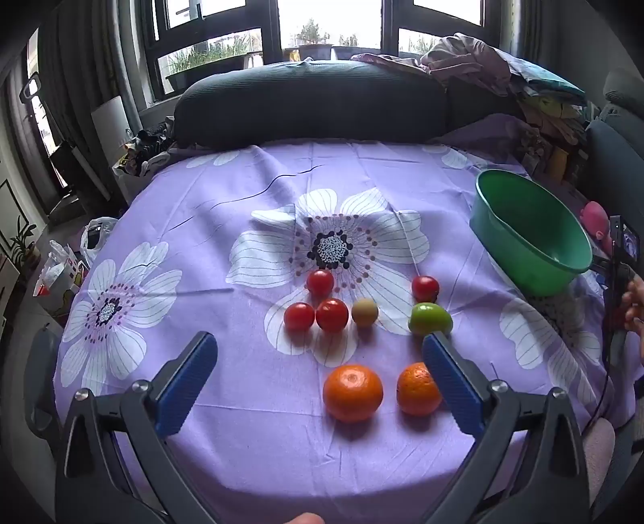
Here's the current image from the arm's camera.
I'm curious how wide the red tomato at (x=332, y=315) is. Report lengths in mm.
28mm
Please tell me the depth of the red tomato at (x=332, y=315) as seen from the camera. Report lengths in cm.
20.9cm
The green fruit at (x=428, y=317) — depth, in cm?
19.9cm
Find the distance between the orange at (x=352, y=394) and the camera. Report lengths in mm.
150mm
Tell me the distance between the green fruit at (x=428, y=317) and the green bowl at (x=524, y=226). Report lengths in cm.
28.1cm
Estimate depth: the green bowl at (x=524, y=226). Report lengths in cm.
30.2cm
